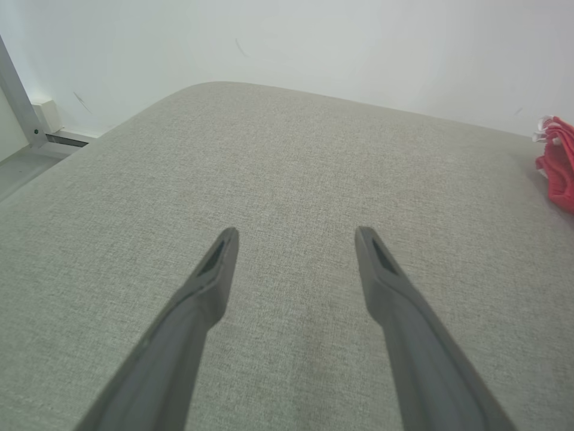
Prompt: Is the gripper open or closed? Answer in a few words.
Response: It is open

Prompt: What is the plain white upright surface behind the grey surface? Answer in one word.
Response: Wall

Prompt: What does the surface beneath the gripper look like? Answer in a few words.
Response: Grey, fabric-like surface

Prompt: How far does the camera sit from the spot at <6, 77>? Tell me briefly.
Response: 67.1 centimetres from the camera.

